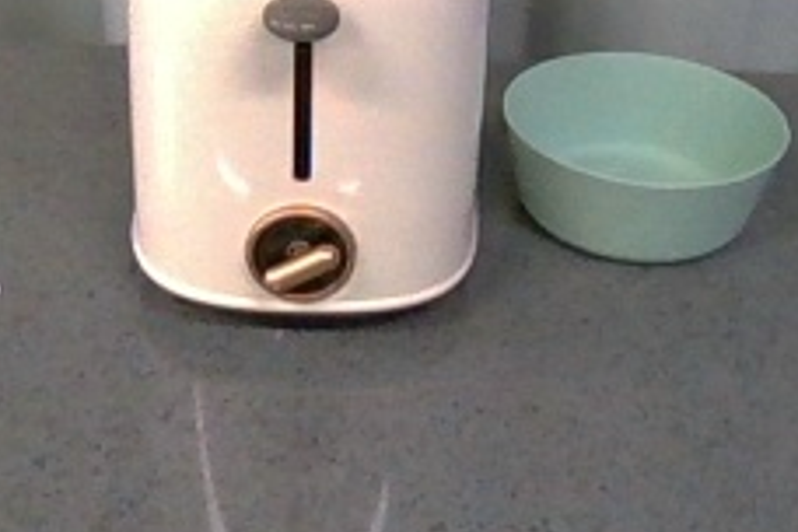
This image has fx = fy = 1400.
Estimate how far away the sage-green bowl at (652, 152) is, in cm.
61.5
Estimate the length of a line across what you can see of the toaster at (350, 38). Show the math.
True span ~ 12.3 cm
Opposite edges: (127, 38), (484, 38)
Span in pixels = 484 - 127 = 357 px
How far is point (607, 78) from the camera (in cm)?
65.0
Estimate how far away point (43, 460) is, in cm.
47.0
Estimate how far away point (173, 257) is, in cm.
51.7
